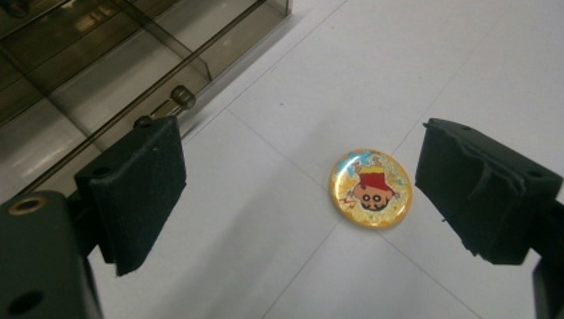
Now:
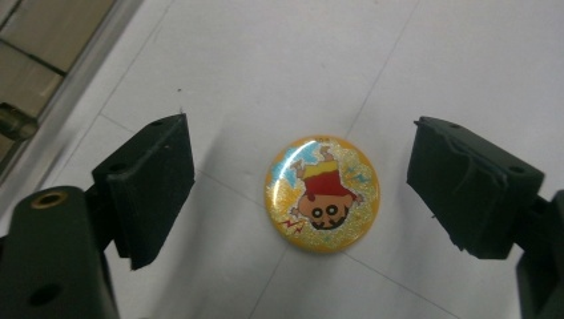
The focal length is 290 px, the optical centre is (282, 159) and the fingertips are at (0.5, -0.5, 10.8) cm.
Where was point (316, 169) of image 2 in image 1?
[369, 169]
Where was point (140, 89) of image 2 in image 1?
[255, 99]
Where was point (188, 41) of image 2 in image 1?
[293, 76]
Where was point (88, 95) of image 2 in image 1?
[221, 95]
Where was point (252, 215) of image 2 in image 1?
[317, 194]
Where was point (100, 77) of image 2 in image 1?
[231, 87]
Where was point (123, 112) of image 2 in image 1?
[241, 110]
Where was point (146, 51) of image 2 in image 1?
[265, 77]
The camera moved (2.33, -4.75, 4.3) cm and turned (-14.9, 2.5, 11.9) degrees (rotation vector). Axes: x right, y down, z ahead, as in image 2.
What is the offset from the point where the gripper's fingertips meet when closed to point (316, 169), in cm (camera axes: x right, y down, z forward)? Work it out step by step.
Match in image 1: (369, 169)
Lens distortion: small
Without the rotation = (369, 169) rotated by (14.9, -2.5, -11.9) degrees = (350, 76)
Shift in y = 76 − 169 = -93 px
Pixels from centre = 76 − 159 = -83 px
Depth = (focal length × move down − pixels from centre × move ahead) ÷ shift = (290 × (-4.75) − (-83) × 4.3) ÷ (-93) = (-1377.5 − (-356.9)) ÷ (-93) = -1020.6 ÷ (-93) = 11.0 cm
Right of the camera = (x − centre x) × depth ÷ focal length = (316 − 282) × 11.0 ÷ 290 = 1.3 cm
Down from the camera = (y − centre y) × depth ÷ focal length = (169 − 159) × 11.0 ÷ 290 = 0.4 cm
From the fingertips = (right, down, depth) − fingertips = (1.3, 0.4, 11.0) − (0.5, -0.5, 10.8) = (0.8, 0.9, 0.2) cm
If I closed now, would that point be between the fingertips? yes
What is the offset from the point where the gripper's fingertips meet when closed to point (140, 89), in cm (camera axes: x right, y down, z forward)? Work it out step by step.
Match in image 1: (255, 99)
Lens distortion: small
Without the rotation = (255, 99) rotated by (14.9, -2.5, -11.9) degrees = (218, 23)
Shift in x = 218 − 140 = 78 px
Pixels from centre = 218 − 282 = -64 px
Depth = (focal length × move right − pixels from centre × move ahead) ÷ shift = (290 × 2.33 − (-64) × 4.3) ÷ 78 = (675.7 − (-275.2)) ÷ 78 = 950.9 ÷ 78 = 12.2 cm
Right of the camera = (x − centre x) × depth ÷ focal length = (140 − 282) × 12.2 ÷ 290 = -6.0 cm
Down from the camera = (y − centre y) × depth ÷ focal length = (89 − 159) × 12.2 ÷ 290 = -2.9 cm
From the fingertips = (right, down, depth) − fingertips = (-6.0, -2.9, 12.2) − (0.5, -0.5, 10.8) = (-6.5, -2.4, 1.4) cm
If I closed now, would that point be between the fingertips? no
